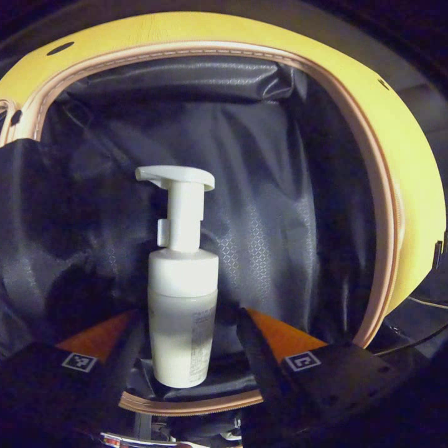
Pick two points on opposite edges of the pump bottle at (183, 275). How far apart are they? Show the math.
Actual size: about 3.9 cm
Endpoints: (148, 278), (218, 273)
Size in the image = sqrt((218 - 148)^2 + (278 - 273)^2) = 70 px
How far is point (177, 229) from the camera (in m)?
0.109
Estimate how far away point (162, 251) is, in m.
0.111
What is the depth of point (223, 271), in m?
0.143
